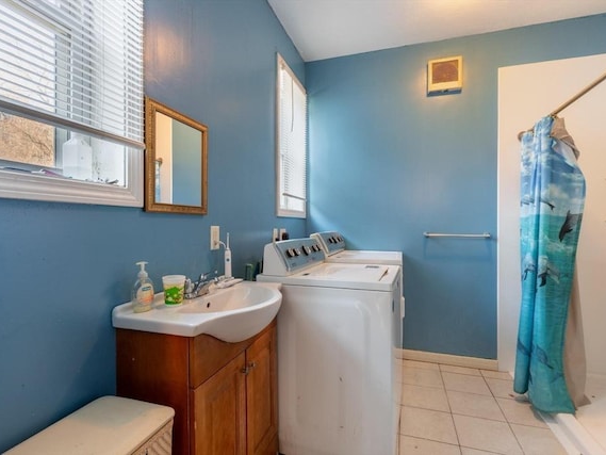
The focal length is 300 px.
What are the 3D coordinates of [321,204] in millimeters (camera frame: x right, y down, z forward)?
(175, -226, 2856)

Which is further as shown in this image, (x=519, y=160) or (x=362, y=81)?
(x=362, y=81)

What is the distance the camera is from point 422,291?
256 cm

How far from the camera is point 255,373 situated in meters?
1.26

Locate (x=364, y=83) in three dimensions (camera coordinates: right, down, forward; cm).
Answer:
(57, -132, 272)

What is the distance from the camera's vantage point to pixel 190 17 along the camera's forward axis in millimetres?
1320

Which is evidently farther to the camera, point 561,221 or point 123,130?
point 561,221

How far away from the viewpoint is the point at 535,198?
6.00 ft

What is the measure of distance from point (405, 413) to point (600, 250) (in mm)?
1836

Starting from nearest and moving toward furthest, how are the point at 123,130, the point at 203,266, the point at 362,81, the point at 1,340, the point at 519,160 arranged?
the point at 1,340
the point at 123,130
the point at 203,266
the point at 519,160
the point at 362,81

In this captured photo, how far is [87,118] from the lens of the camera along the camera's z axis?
3.00ft

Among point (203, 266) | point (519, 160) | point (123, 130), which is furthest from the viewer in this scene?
point (519, 160)

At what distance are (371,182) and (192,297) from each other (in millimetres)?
1983

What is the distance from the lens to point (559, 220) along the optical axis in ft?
5.75

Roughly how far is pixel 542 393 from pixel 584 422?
8.0 inches

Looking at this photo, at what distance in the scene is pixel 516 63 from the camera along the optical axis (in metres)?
2.37

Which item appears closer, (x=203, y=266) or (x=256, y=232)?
(x=203, y=266)

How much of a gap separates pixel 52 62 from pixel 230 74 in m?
0.94

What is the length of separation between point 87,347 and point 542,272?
2262 mm

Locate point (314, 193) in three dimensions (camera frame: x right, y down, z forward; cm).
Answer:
(11, -33, 288)

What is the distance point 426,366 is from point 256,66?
2.63 metres

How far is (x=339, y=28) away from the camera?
7.77ft

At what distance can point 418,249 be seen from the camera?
8.45ft
